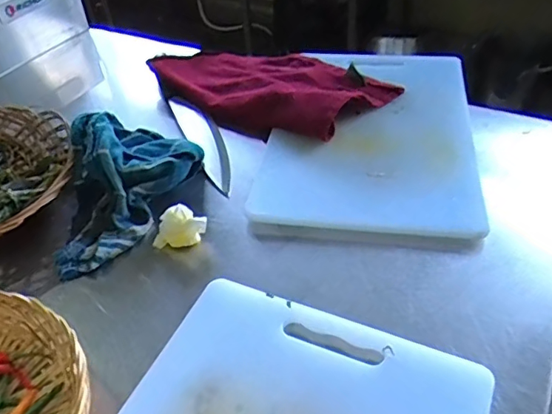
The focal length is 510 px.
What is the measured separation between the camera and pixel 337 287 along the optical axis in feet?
1.44

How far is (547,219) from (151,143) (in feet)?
2.72

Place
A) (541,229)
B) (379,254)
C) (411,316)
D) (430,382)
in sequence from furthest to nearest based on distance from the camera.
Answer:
(541,229)
(379,254)
(411,316)
(430,382)

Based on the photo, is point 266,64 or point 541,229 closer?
point 266,64

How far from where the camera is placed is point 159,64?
2.191ft

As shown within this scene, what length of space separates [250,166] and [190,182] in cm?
6.6

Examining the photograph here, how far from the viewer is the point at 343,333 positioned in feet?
1.30

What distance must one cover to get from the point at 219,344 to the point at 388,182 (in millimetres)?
251

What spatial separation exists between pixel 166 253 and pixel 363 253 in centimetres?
18.2

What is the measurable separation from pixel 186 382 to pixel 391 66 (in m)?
0.50

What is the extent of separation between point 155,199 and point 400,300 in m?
0.26

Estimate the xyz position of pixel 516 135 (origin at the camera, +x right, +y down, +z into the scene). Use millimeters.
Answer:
(365, -108, 780)

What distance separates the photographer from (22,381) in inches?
14.52

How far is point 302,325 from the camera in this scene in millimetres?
407

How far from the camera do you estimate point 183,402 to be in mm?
352

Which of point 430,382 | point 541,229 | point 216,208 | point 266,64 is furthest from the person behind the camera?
point 541,229

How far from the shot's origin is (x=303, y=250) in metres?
0.47

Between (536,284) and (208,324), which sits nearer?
(208,324)

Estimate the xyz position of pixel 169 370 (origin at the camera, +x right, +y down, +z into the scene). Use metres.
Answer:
(-0.076, 0.117, 0.368)

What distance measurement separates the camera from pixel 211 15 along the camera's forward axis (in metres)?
2.10

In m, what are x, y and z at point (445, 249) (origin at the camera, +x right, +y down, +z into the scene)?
(0.157, 0.039, 0.475)

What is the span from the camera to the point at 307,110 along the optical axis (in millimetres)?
565
